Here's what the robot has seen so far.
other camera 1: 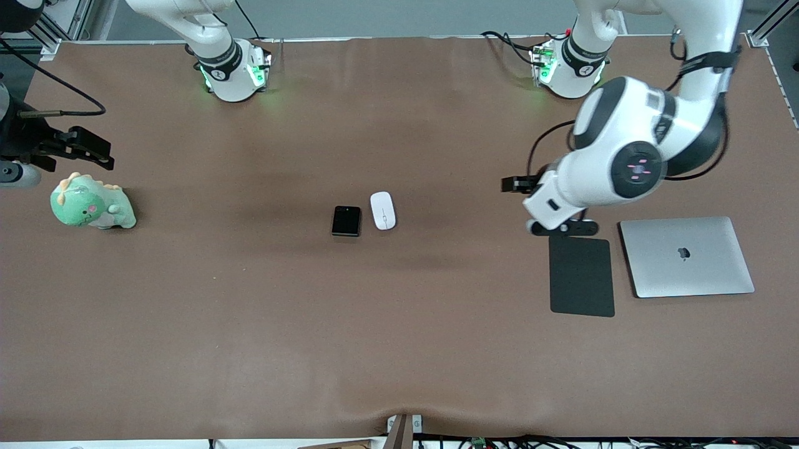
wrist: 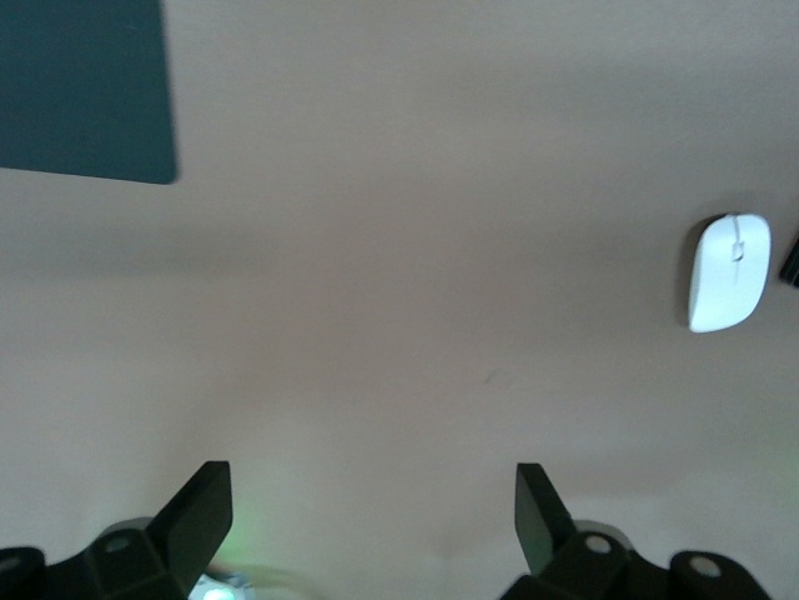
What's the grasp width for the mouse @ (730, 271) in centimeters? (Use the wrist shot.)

6.4 centimeters

